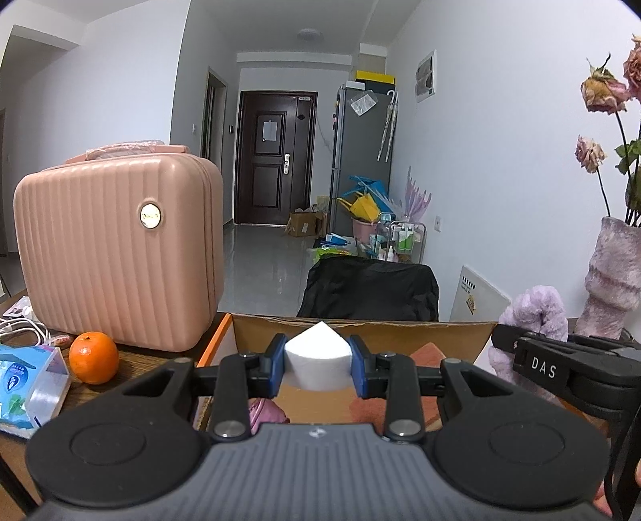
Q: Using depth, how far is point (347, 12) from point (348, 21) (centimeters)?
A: 22
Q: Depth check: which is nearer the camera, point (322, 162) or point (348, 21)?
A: point (348, 21)
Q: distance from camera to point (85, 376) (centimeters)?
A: 23
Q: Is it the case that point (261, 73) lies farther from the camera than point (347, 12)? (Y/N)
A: Y
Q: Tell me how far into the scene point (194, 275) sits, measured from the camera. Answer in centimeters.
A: 30
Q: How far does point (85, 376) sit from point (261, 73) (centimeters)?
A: 470
